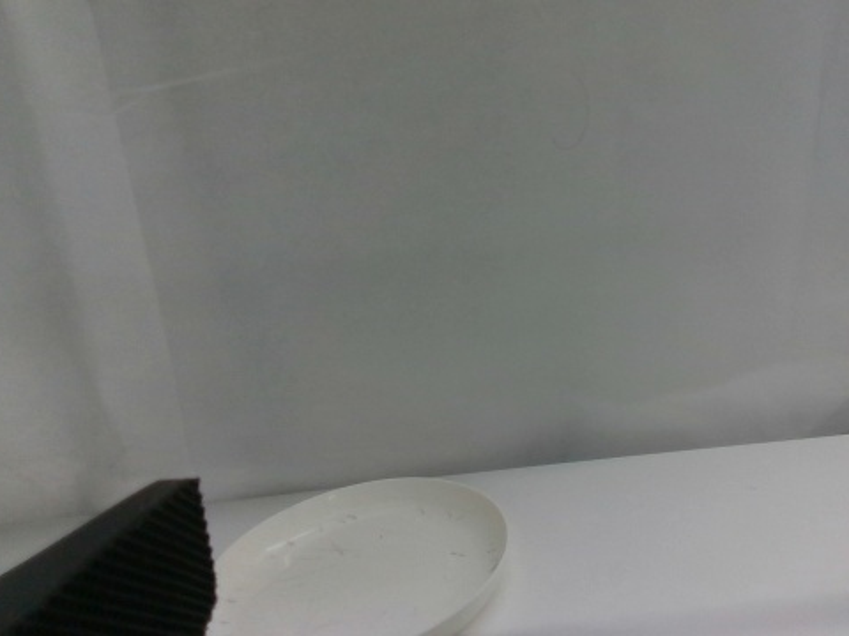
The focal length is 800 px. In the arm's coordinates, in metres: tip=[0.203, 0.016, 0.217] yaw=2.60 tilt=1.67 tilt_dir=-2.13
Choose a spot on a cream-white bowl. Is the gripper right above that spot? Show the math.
Cream-white bowl: pixel (372, 552)
Spot straight below the gripper: below the picture
Error right in the picture ~ -0.120 m
Error up in the picture ~ 0.353 m
Picture right, in the arm's axes = (cos(yaw), sin(yaw)) = (cos(2.60), sin(2.60)) = (-0.857, 0.516)
Picture up, in the arm's axes = (-sin(yaw), cos(yaw)) = (-0.516, -0.857)
Move = error right * picture right + error up * picture up = -0.120 * (-0.857, 0.516) + 0.353 * (-0.516, -0.857) = (-0.079, -0.364) m
New position = tip + move = (0.203, 0.016) + (-0.079, -0.364) = (0.124, -0.348) m
Length of the move = sqrt((-0.079)**2 + (-0.364)**2) = 0.372 m
Lined up (within 0.02 m)? 0.372 >= 0.02, so no
